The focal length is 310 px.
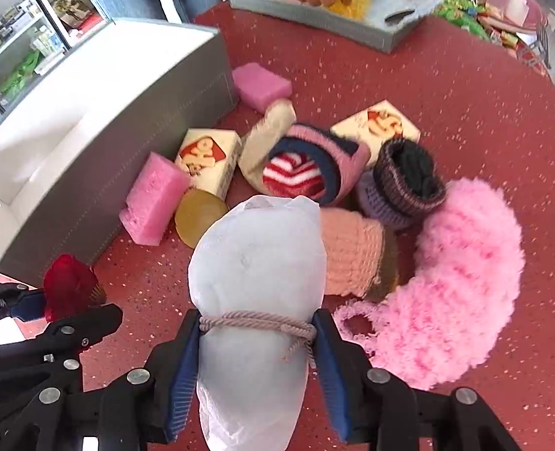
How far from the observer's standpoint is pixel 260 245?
4.44 inches

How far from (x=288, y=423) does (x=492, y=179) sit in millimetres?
301

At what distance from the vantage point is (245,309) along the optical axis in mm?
104

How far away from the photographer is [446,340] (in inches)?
5.92

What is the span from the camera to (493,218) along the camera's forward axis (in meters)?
0.17

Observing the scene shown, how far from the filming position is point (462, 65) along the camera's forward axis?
343 mm

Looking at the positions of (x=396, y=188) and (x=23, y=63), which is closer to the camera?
(x=396, y=188)

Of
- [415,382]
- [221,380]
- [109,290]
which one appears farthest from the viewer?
[109,290]

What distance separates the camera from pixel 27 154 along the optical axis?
29.6cm

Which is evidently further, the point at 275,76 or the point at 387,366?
the point at 275,76

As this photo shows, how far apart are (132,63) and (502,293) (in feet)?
1.63

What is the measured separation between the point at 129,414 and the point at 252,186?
0.22 m

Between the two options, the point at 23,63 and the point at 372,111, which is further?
the point at 23,63

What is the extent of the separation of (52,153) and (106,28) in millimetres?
186

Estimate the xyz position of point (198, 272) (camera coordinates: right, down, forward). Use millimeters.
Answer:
(-30, 18, 113)

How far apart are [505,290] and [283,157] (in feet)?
0.57

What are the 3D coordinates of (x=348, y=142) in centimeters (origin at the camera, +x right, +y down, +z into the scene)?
(5.0, -5.9, 20.7)

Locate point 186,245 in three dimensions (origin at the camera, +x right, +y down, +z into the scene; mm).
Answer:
(-77, 17, 255)

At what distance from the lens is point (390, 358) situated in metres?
0.17

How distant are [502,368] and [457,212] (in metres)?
0.15

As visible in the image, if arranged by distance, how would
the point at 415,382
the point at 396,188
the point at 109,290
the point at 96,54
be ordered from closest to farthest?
the point at 415,382 → the point at 396,188 → the point at 109,290 → the point at 96,54

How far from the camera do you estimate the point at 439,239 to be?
192 mm

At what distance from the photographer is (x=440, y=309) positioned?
0.16 metres
